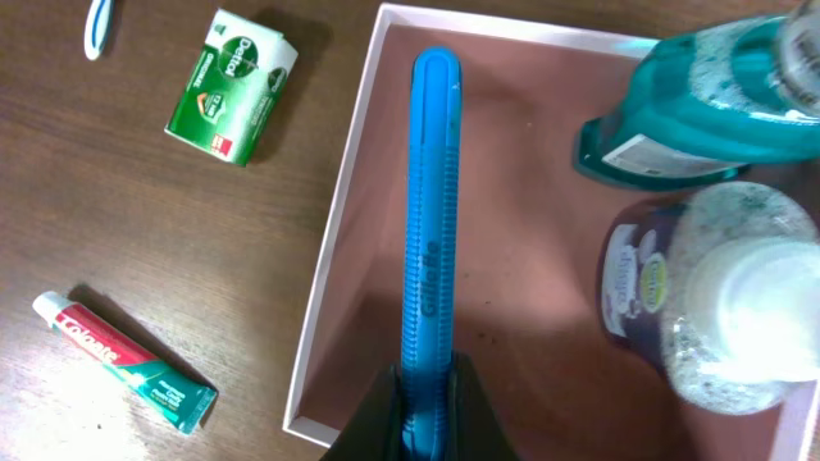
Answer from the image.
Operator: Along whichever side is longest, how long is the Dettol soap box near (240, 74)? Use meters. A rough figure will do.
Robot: 0.09m
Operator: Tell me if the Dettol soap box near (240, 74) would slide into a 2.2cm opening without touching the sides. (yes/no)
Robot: no
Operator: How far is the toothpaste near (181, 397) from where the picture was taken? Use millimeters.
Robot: 281mm
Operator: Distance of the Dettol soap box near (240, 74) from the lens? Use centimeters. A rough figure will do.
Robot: 26cm
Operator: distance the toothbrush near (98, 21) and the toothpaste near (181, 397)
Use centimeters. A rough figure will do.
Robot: 28cm
